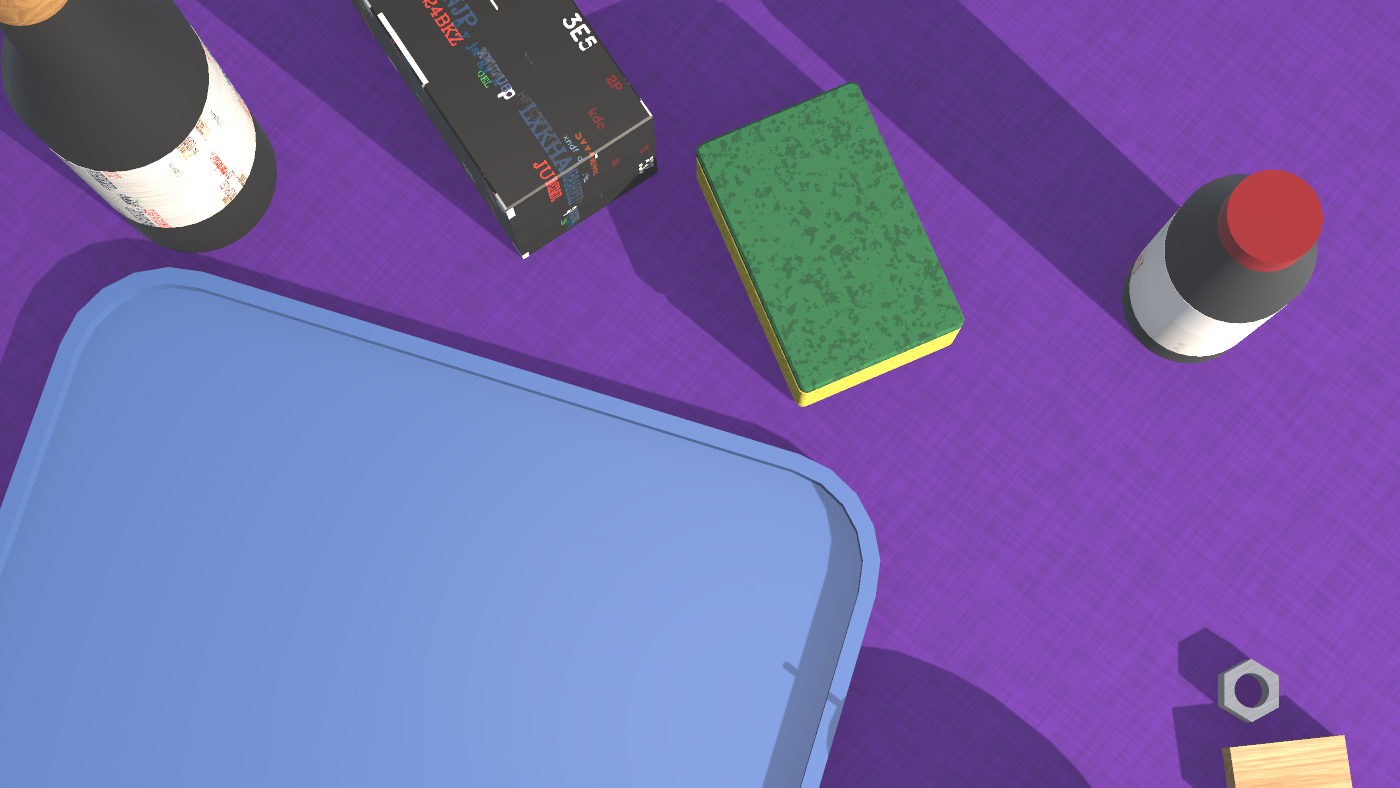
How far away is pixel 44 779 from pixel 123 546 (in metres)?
0.09

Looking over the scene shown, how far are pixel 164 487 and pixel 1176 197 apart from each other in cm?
38.8

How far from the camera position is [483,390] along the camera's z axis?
80.9 centimetres

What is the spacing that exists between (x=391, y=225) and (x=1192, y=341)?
0.29 m

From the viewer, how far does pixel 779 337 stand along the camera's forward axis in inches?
30.61

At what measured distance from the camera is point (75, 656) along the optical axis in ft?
2.60

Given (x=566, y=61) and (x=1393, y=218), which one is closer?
(x=566, y=61)

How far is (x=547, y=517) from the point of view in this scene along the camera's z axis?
802 mm

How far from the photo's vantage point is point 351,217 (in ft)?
2.70

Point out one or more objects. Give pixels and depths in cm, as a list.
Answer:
- sponge (827, 243): 78.2 cm
- bottle (1223, 265): 71.1 cm

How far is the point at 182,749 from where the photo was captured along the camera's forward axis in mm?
788

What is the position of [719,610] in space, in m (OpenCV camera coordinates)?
(0.007, 0.078, 0.796)

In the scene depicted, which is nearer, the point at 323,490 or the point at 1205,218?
the point at 1205,218

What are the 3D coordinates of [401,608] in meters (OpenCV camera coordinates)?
(-0.107, 0.077, 0.797)

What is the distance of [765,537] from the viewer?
80.1 centimetres

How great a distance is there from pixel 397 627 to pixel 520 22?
0.720ft

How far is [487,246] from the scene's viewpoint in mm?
821
